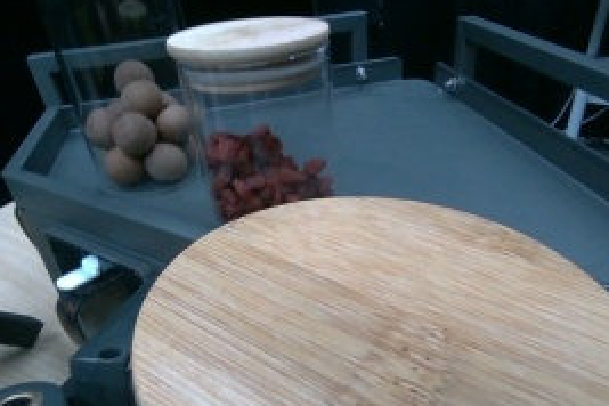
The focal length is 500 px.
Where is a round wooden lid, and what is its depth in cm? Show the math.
Position in the image: (252, 39)
Endpoints: (167, 48), (326, 34)
Size in pixels = sqrt((326 - 167)**2 + (48 - 34)**2) = 160 px
Physical size ~ 6.2 cm
Depth = focal length * physical size / size in pixels = 500 * 6.2 / 160 = 19.4 cm
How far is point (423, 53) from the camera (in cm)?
186.5
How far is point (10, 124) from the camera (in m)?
1.172
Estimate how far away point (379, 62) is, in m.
0.405
